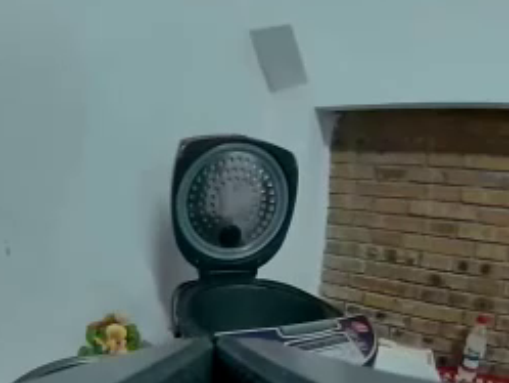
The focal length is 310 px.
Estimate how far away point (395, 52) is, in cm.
84.3
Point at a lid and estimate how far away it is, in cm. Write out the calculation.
Position in the image: (232, 187)
Endpoints: (234, 136), (234, 271)
Size in the image = 271 - 136 = 135 px
True size ≈ 26.9 cm
Depth = focal length · true size / size in the image = 310 · 26.9 / 135 = 61.8 cm
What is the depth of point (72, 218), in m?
0.524
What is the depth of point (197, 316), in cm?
50.3
